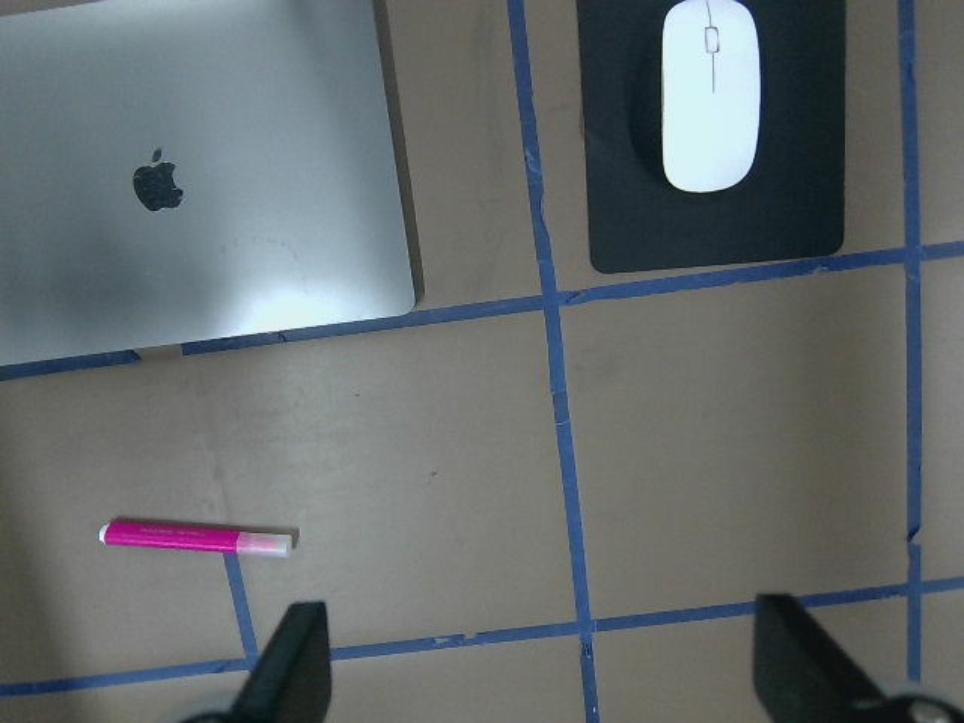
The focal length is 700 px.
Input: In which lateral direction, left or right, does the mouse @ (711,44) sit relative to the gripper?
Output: right
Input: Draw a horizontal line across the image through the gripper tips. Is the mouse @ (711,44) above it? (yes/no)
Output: yes
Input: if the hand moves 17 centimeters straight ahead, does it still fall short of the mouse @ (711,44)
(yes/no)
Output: yes
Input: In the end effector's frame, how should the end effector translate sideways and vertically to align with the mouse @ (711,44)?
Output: 12.2 centimeters to the right; 22.3 centimeters up
